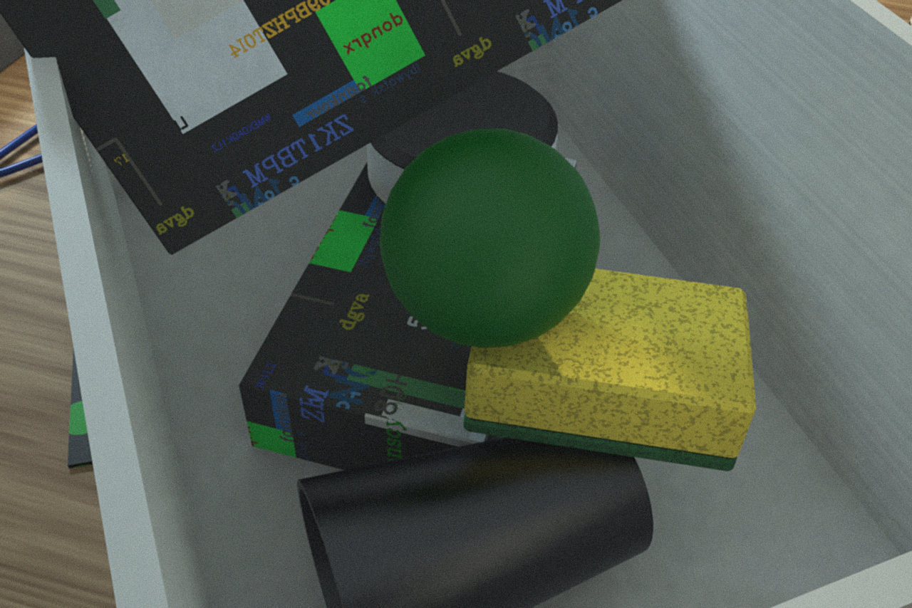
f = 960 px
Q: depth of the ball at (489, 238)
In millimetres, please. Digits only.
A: 259
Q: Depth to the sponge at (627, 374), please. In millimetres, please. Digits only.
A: 299
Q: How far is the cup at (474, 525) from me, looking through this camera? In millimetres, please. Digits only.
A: 292
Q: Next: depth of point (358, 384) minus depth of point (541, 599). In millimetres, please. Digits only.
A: 49
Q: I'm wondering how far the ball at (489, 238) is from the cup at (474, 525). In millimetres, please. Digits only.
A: 92
